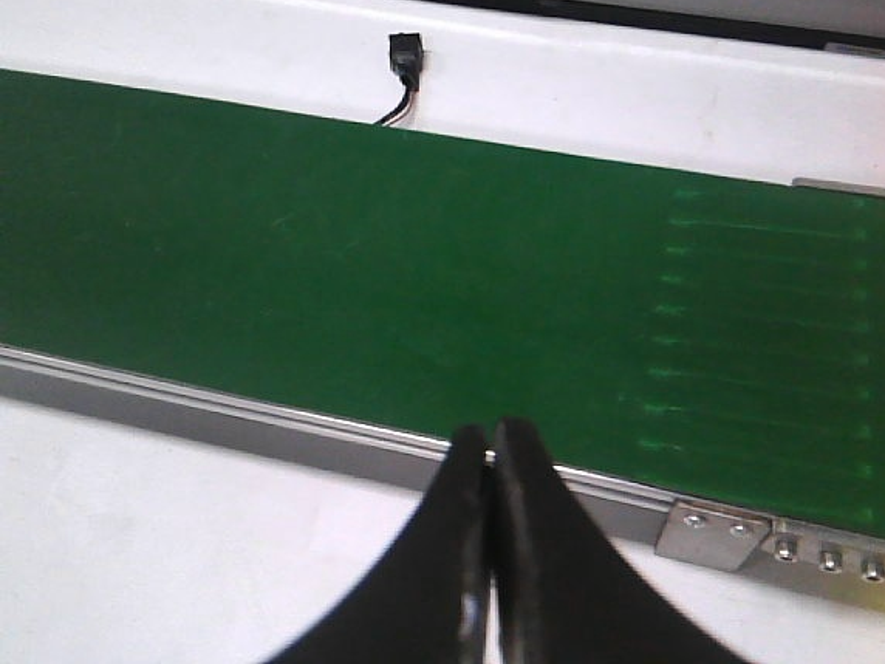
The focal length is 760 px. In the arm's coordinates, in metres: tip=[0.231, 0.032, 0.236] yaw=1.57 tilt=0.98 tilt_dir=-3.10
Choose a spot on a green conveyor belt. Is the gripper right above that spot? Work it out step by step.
Green conveyor belt: pixel (744, 342)
Going straight down, the gripper lands at: (542, 662)
Error right in the image: about 0.085 m
Error up in the image: about 0.110 m
Image right, in the arm's axes = (cos(yaw), sin(yaw)) = (cos(1.57), sin(1.57)) = (0.001, 1.000)
Image up, in the arm's axes = (-sin(yaw), cos(yaw)) = (-1.000, 0.001)
Move = error right * image right + error up * image up = 0.085 * (0.001, 1.000) + 0.110 * (-1.000, 0.001) = (-0.110, 0.085) m
Target = tip + move = (0.231, 0.032) + (-0.110, 0.085) = (0.121, 0.117) m
Distance to move = sqrt((-0.110)^2 + 0.085^2) = 0.139 m
Lined up (within 0.02 m)? 0.139 >= 0.02, so no
